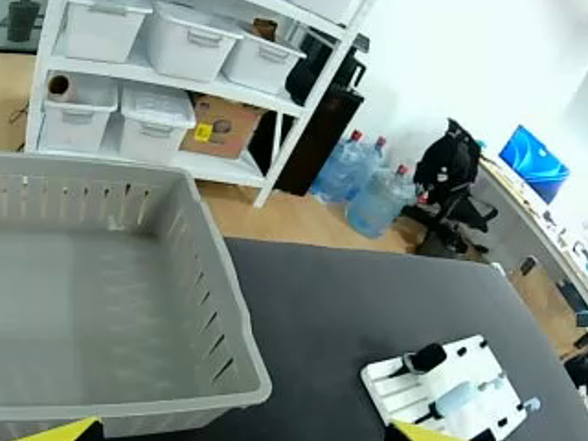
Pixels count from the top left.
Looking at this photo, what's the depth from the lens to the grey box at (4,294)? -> 0.249 m
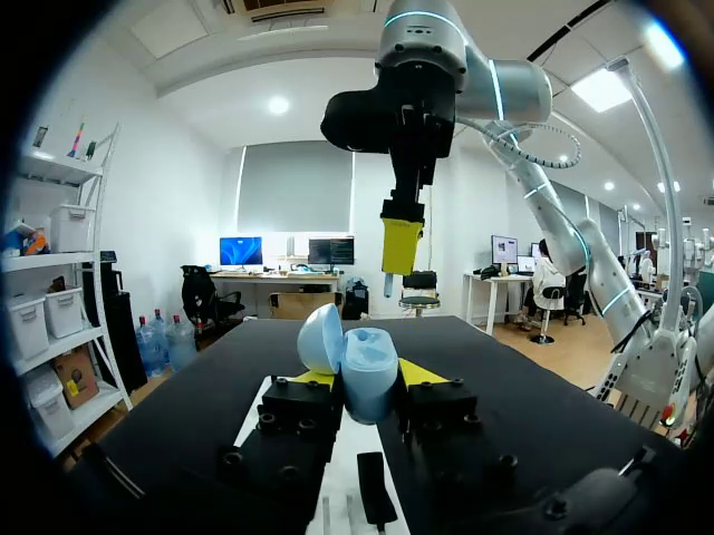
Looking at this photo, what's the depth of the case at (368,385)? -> 0.086 m
